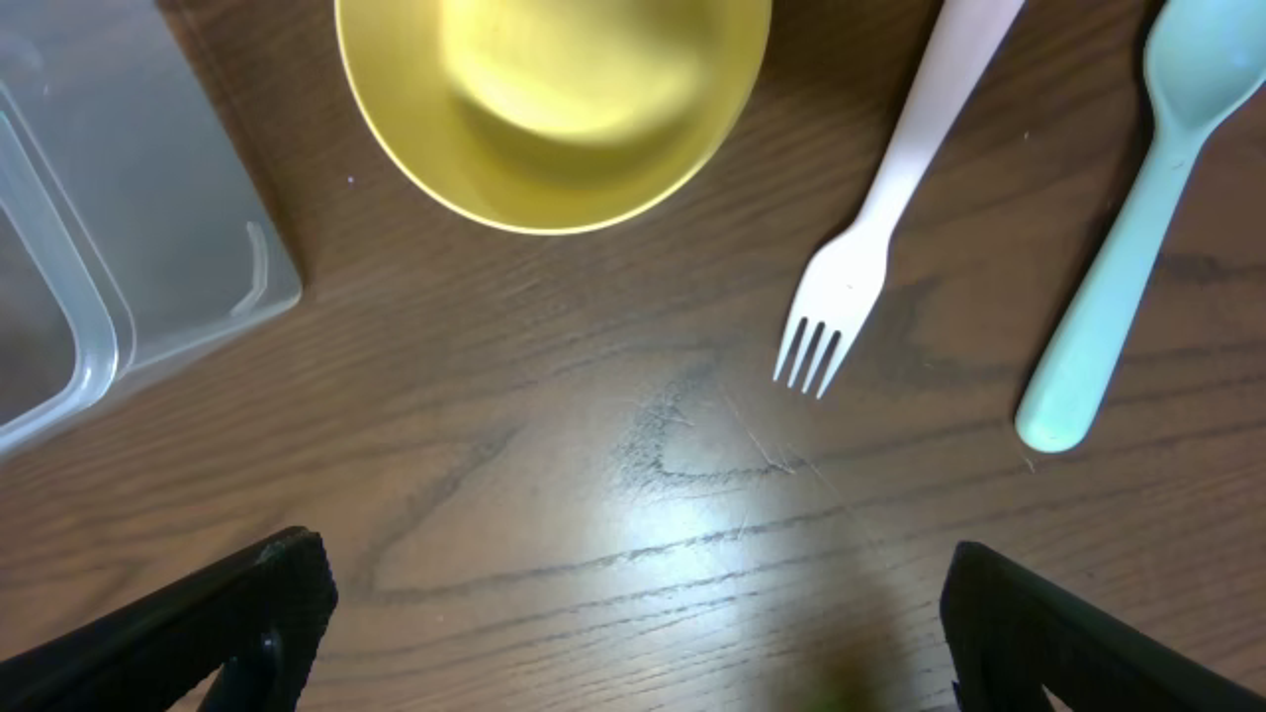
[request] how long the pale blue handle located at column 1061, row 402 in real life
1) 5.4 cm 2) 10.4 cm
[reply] 2) 10.4 cm
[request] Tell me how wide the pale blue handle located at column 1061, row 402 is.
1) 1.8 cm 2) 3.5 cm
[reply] 1) 1.8 cm
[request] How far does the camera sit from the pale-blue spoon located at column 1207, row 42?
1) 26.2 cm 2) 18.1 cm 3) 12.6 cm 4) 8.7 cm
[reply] 2) 18.1 cm
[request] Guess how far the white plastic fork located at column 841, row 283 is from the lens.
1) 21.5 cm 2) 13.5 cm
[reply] 1) 21.5 cm
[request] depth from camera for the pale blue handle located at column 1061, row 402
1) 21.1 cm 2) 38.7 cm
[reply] 1) 21.1 cm
